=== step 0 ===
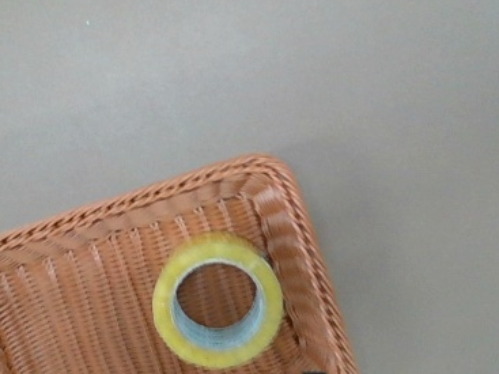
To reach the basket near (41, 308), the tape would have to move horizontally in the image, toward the left.
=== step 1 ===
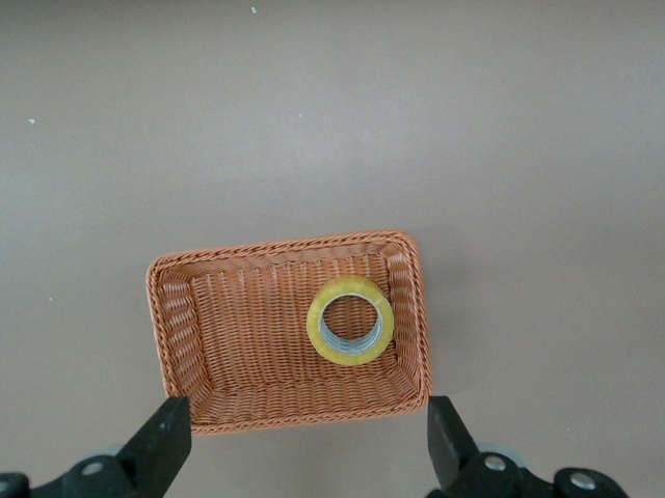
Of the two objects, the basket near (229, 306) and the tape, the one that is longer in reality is the basket.
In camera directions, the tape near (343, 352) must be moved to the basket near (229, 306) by 157 millimetres left, 53 millimetres up and 45 millimetres forward.
